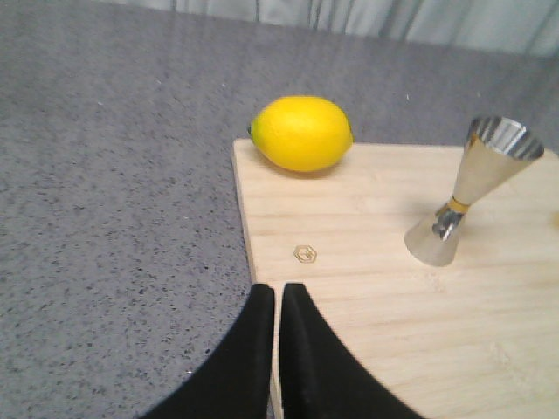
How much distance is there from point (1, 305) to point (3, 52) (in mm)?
313

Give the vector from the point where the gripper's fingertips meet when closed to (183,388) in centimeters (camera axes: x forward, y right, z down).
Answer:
(-4.9, -1.5, -0.2)

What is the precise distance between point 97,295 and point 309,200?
0.579ft

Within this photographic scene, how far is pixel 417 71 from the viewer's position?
63.3 cm

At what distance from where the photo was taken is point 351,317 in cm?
29.0

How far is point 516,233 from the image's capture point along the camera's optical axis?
1.267 feet

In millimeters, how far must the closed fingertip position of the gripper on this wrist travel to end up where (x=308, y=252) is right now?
209

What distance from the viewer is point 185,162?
392 millimetres

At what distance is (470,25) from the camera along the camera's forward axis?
29.31 inches

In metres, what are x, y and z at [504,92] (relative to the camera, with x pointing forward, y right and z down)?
(0.636, 0.328, -0.145)

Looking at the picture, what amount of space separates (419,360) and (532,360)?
0.08 meters

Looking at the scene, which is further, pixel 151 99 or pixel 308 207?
pixel 151 99

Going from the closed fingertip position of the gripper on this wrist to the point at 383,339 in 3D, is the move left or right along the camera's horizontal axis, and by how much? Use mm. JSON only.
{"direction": "right", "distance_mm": 68}

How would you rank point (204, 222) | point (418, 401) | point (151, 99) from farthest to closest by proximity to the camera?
1. point (151, 99)
2. point (204, 222)
3. point (418, 401)

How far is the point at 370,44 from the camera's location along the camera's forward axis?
674 millimetres

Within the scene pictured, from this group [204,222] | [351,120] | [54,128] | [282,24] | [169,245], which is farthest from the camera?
[282,24]

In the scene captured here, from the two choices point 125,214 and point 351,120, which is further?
point 351,120

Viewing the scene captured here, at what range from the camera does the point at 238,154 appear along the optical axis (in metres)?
0.39

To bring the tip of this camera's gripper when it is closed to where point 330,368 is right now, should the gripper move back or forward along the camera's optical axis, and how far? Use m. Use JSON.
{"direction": "back", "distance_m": 0.042}

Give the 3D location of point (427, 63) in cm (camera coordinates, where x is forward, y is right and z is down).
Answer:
(66.3, 22.6, -19.7)

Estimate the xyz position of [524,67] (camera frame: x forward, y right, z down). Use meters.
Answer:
(0.728, 0.409, -0.208)

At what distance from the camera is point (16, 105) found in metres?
0.40

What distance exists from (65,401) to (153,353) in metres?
0.05

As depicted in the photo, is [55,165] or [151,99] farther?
[151,99]

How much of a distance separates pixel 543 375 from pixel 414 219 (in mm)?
143

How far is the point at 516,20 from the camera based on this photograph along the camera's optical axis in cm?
73.8

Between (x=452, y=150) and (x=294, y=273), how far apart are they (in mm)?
256
